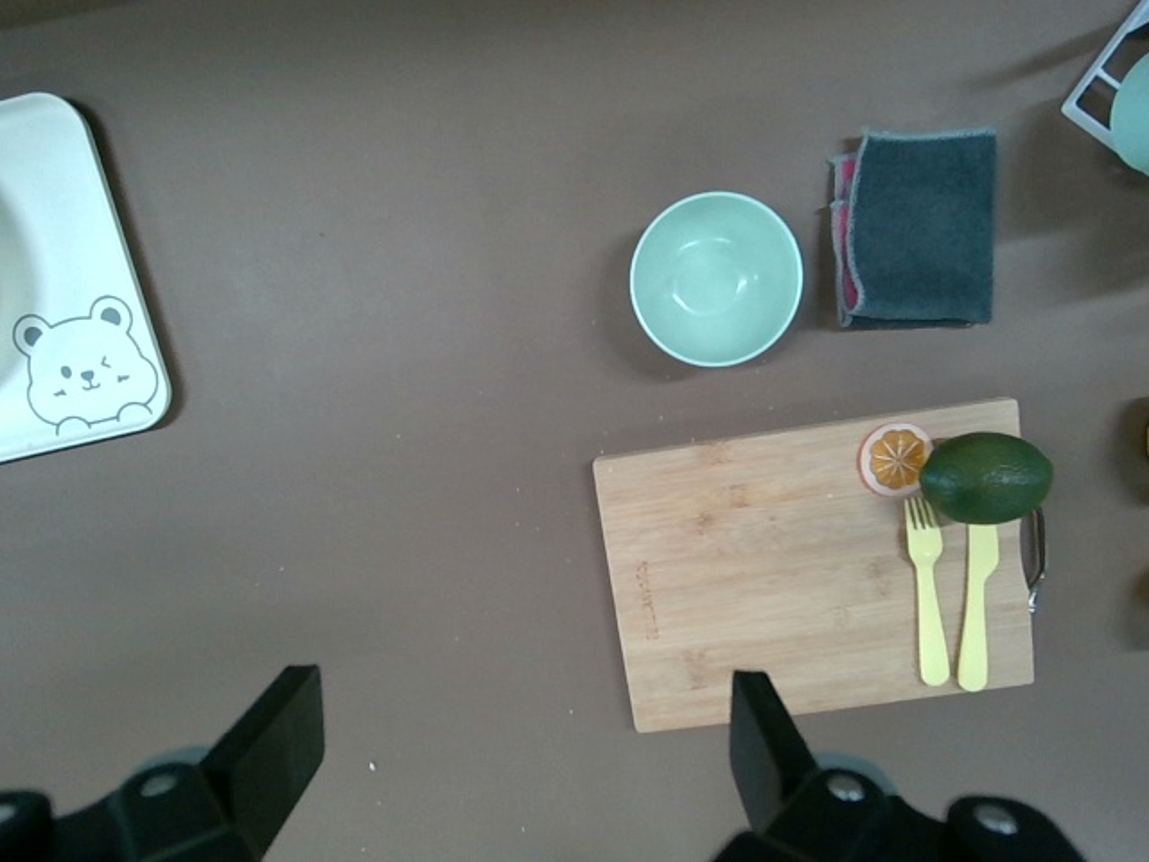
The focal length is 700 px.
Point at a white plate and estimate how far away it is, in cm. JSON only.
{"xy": [81, 367], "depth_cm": 57.1}
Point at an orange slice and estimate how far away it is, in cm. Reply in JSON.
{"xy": [891, 458], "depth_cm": 53.3}
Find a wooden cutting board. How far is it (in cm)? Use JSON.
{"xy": [756, 557], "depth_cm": 55.6}
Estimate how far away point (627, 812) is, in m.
0.611
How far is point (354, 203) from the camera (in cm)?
54.3
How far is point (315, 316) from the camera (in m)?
0.559
